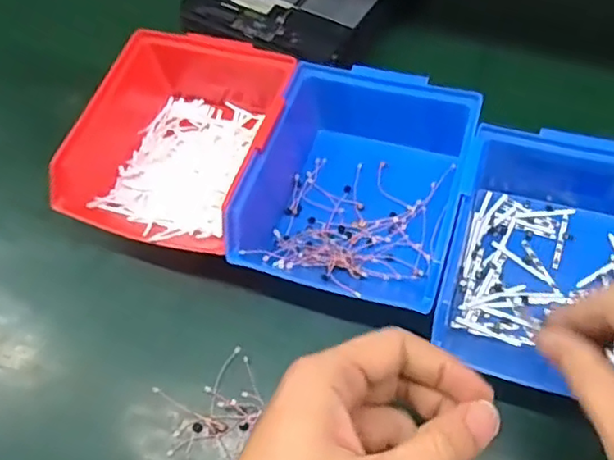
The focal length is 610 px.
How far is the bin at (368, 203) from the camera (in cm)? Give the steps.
Endpoints: (376, 70), (322, 291)
Actual size ≈ 14.2 cm
Size in the image = √((376 − 322)² + (291 − 70)²) = 228 px
Depth = focal length × actual size ÷ size in the image = 610 × 14.2 ÷ 228 = 38.0 cm
